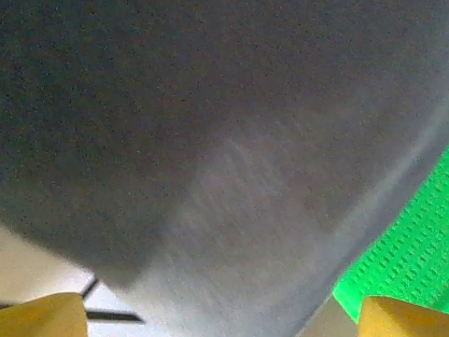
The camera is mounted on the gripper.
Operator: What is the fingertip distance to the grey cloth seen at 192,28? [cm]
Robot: 6.1 cm
